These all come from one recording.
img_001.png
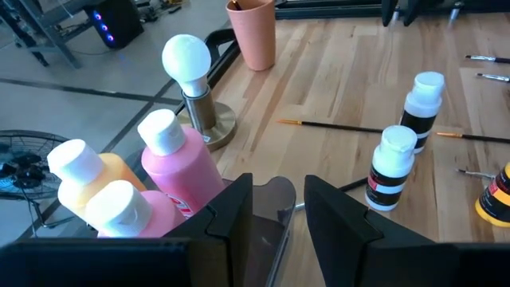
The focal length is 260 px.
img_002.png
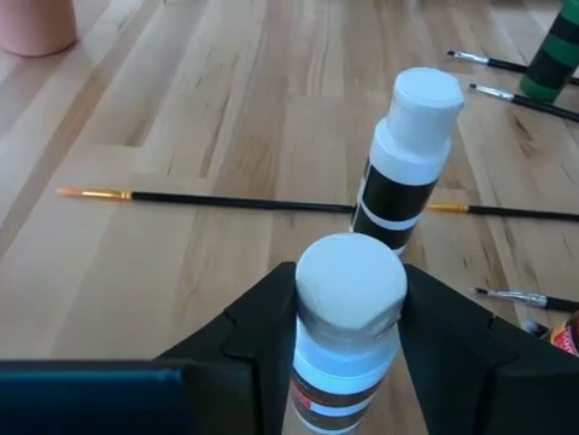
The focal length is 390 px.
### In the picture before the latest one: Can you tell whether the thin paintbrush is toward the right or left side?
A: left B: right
B

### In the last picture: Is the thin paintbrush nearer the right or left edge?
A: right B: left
A

